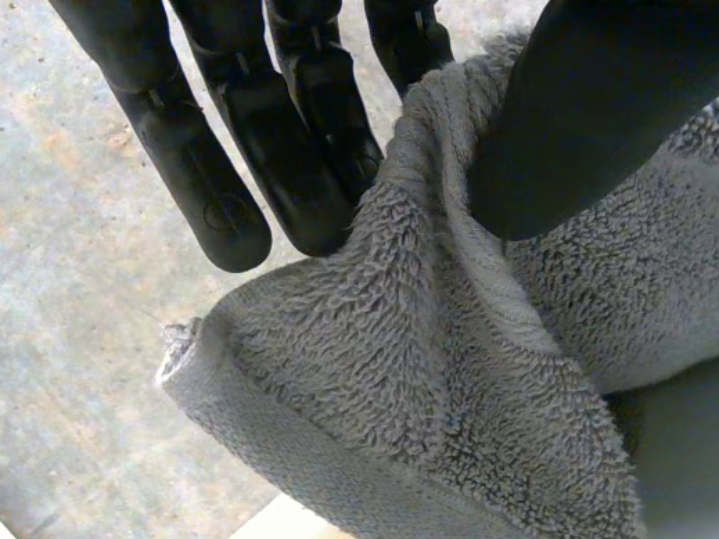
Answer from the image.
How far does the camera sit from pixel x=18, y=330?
56.8 cm
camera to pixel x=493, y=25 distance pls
66.6 cm
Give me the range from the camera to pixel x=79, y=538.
57.2 cm
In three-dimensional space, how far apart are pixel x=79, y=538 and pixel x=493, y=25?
74.5 cm
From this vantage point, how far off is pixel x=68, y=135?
58.1 cm
